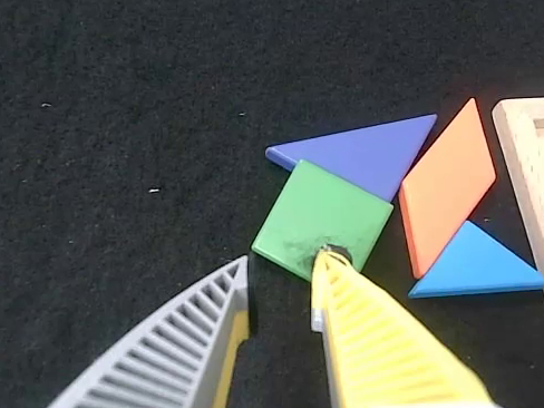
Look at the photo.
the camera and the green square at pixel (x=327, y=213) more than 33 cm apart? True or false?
false
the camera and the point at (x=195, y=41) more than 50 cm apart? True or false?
false
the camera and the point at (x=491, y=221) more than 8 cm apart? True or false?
true
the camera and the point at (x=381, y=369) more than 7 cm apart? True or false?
true
